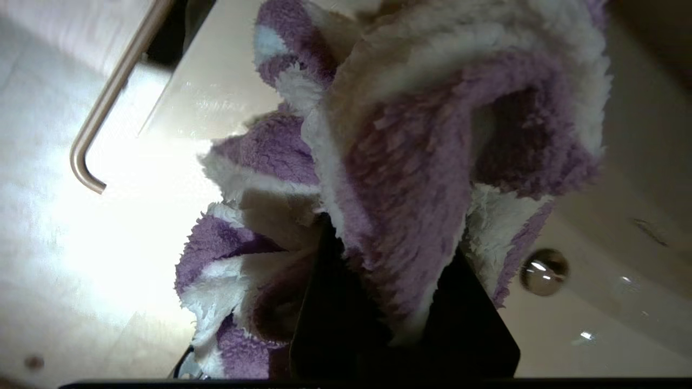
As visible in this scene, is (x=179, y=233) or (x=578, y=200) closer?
(x=179, y=233)

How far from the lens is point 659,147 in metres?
0.352

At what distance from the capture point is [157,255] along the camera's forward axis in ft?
1.108

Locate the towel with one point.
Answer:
(411, 161)

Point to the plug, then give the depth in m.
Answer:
(544,271), 0.487 m

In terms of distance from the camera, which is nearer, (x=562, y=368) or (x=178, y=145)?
(x=178, y=145)

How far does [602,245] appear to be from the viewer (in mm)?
492

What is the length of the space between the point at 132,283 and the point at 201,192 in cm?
11.0

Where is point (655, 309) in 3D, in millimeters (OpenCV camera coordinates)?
(463, 165, 522)

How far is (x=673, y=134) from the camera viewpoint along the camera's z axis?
1.131ft

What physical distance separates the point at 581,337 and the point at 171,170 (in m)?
0.596

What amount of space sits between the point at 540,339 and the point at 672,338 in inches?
8.19

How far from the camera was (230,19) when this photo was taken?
0.318 m

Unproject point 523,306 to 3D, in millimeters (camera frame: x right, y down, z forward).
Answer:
(247, 149, 489)

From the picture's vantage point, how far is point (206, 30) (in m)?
0.315

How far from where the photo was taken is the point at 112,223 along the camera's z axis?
32.6 cm

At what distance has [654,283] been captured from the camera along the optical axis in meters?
0.515

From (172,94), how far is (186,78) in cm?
1.9
